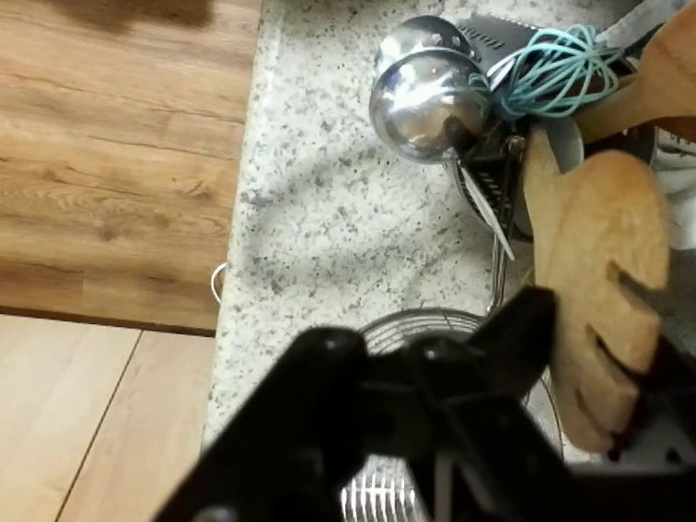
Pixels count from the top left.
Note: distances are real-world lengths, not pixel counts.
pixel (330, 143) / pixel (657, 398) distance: 0.45 m.
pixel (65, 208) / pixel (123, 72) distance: 0.32 m.
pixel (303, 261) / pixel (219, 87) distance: 0.89 m.
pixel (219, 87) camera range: 1.38 m.
